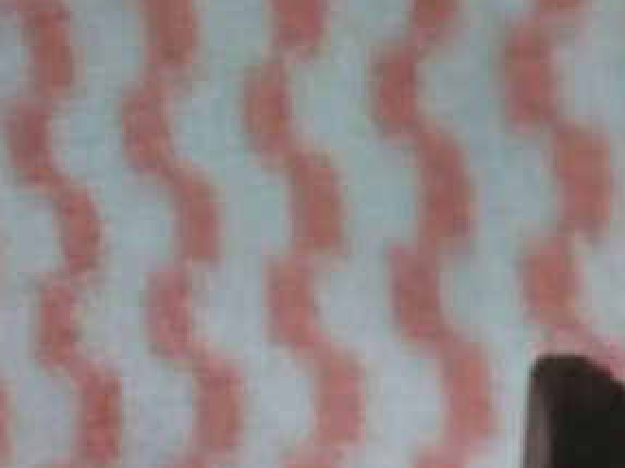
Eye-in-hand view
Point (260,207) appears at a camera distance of 0.15 m.
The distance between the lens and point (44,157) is 0.16 m.
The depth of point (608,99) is 0.14 m.
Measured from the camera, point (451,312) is 0.15 m away.
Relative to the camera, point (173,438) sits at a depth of 0.16 m.
